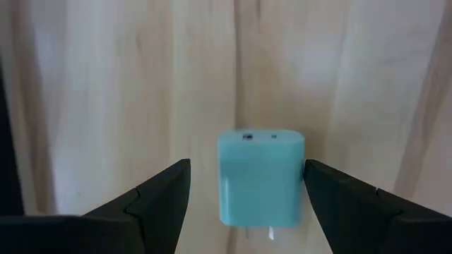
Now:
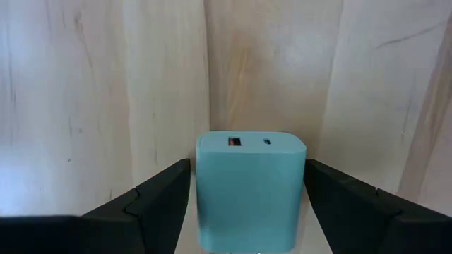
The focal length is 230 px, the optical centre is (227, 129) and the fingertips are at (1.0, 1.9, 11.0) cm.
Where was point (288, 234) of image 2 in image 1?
[291, 213]
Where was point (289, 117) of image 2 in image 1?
[301, 120]
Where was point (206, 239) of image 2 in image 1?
[226, 215]
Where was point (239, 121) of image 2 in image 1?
[260, 122]
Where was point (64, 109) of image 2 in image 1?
[121, 113]
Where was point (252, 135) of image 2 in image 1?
[264, 132]
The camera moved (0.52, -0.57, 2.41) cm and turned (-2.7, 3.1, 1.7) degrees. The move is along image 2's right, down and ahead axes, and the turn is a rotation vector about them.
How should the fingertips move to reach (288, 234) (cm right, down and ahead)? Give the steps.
Same point in image 1: (291, 213)
Lens distortion: small
Corrected for the turn = (291, 213) rotated by (2.7, -3.1, -1.7) degrees = (279, 198)
Disparity in y = 198 - 234 = -36 px
Pixels from centre = 198 - 129 = 69 px
Depth = (focal length * move down - pixels from centre * move ahead) / disparity = (230 * (-0.57) - 69 * 2.41) / (-36) = (-131.1 - 166.29) / (-36) = -297.39 / (-36) = 8.3 cm
Right of the camera = (x - centre x) * depth / focal length = (288 - 227) * 8.3 / 230 = 2.2 cm
Down from the camera = (y - centre y) * depth / focal length = (234 - 129) * 8.3 / 230 = 3.8 cm
Offset = (right, down, depth) - fingertips = (2.2, 3.8, 8.3) - (1.0, 1.9, 11.0) = (1.2, 1.9, -2.7) cm
Between the fingers? maybe
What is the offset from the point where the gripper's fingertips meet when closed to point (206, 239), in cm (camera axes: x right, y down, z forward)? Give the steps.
Same point in image 1: (226, 215)
Lens distortion: small
Corrected for the turn = (226, 215) rotated by (2.7, -3.1, -1.7) degrees = (216, 203)
Disparity in y = 203 - 239 = -36 px
Pixels from centre = 203 - 129 = 74 px
Depth = (focal length * move down - pixels from centre * move ahead) / disparity = (230 * (-0.57) - 74 * 2.41) / (-36) = (-131.1 - 178.34) / (-36) = -309.44 / (-36) = 8.6 cm
Right of the camera = (x - centre x) * depth / focal length = (206 - 227) * 8.6 / 230 = -0.8 cm
Down from the camera = (y - centre y) * depth / focal length = (239 - 129) * 8.6 / 230 = 4.1 cm
Offset = (right, down, depth) - fingertips = (-0.8, 4.1, 8.6) - (1.0, 1.9, 11.0) = (-1.8, 2.2, -2.4) cm
Between the fingers? maybe
